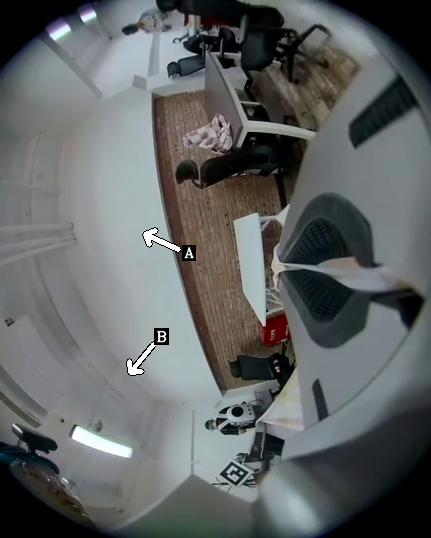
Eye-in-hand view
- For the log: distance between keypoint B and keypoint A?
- 9.0 feet
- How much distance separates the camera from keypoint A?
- 4.1 feet
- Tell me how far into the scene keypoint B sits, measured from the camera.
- 6.0 feet
